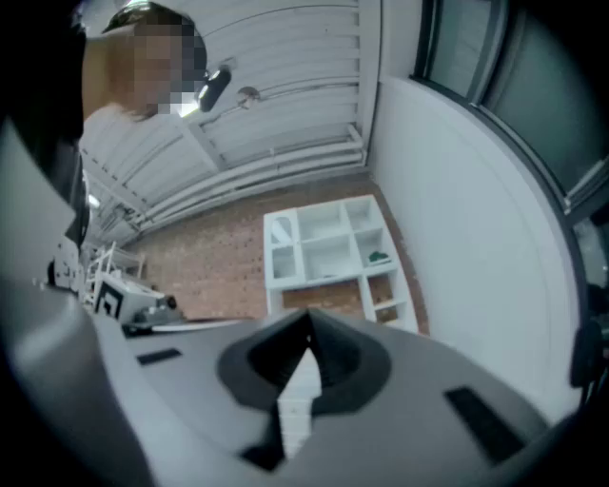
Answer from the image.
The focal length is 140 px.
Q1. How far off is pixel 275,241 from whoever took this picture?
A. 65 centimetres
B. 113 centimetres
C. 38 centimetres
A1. B.

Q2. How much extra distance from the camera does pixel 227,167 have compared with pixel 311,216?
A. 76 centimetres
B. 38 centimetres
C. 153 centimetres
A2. B.

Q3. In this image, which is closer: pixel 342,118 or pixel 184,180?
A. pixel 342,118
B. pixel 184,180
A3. A.

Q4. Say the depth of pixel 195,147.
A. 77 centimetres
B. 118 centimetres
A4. B.

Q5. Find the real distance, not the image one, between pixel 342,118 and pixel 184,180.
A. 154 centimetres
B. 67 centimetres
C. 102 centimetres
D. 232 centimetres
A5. D.

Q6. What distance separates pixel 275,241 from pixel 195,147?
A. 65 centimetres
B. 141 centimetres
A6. B.

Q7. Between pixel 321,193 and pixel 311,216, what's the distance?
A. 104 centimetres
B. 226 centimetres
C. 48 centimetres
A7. C.

